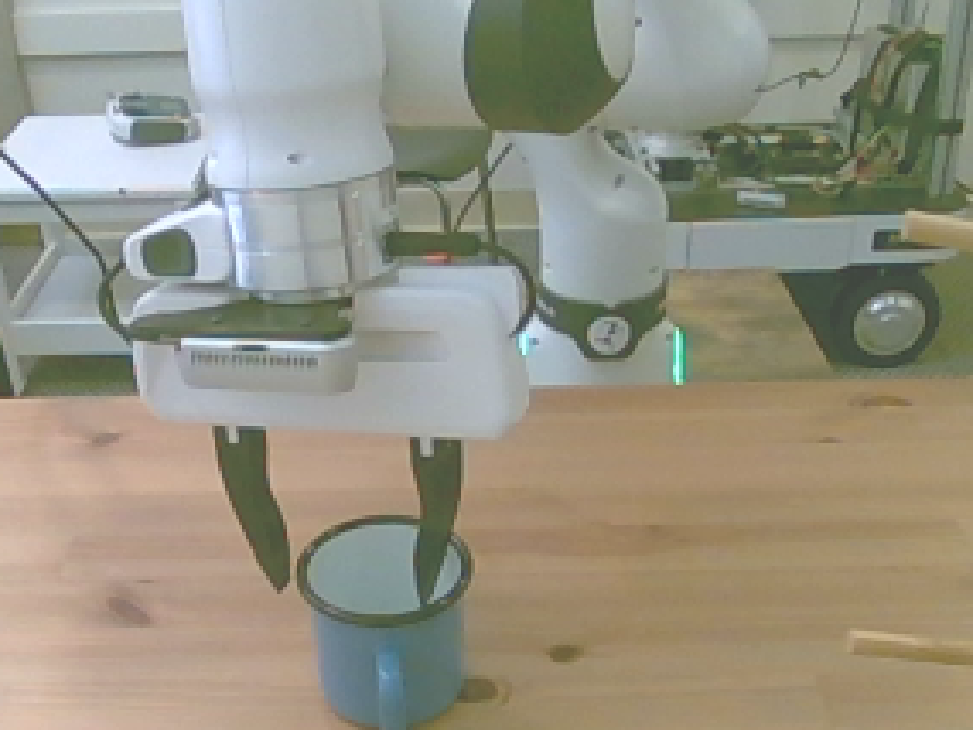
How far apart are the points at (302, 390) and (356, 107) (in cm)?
14.0
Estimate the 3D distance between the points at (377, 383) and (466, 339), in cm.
5.2
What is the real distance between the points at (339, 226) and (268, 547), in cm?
19.4
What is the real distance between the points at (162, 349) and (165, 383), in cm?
1.8
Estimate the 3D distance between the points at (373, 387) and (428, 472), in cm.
5.1
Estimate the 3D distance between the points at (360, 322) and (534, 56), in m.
0.142
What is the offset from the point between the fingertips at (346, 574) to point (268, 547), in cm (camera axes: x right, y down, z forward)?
-4.2, -1.5, -0.2
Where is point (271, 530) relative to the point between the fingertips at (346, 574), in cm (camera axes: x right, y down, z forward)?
-4.0, -2.4, 0.0
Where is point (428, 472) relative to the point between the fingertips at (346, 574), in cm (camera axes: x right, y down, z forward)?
4.3, -5.4, -5.8
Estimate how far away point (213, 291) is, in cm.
63.6
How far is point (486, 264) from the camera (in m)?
0.609
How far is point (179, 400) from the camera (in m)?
0.684
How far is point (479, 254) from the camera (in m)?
0.607
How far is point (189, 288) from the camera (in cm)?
64.1
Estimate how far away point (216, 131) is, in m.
0.595
